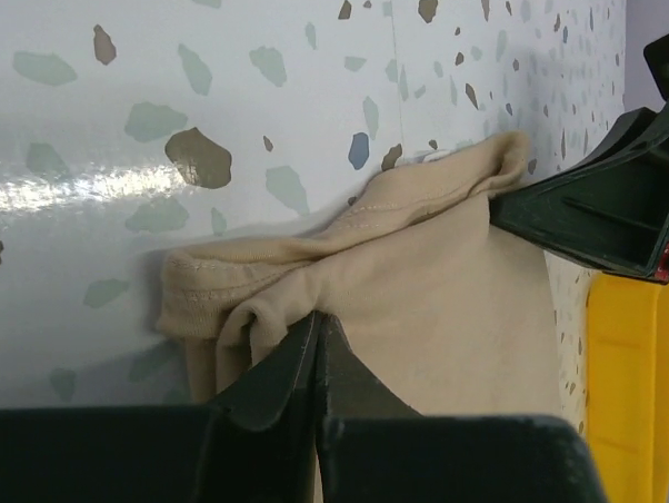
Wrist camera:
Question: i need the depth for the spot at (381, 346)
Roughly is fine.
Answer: 7 inches

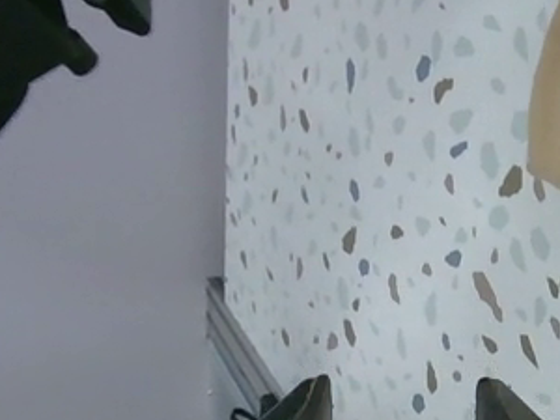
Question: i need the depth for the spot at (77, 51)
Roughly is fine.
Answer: 9 inches

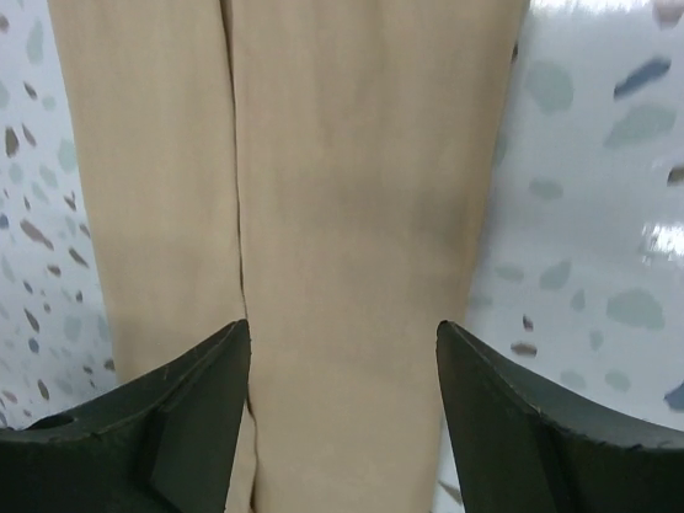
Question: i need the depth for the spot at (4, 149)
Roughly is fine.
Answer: 12 inches

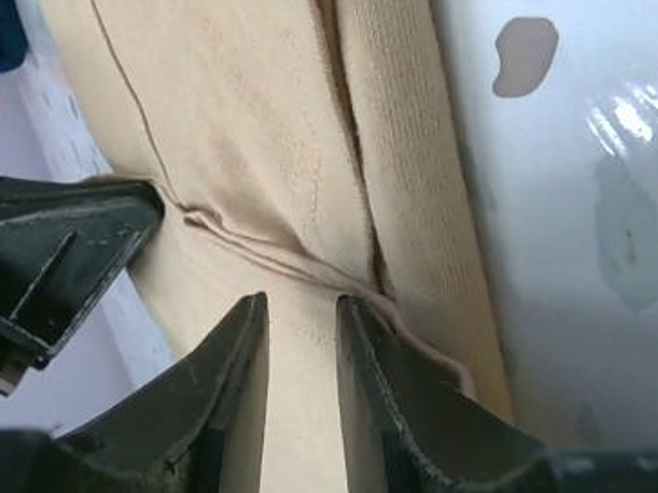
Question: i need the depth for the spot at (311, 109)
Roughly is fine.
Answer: 5 inches

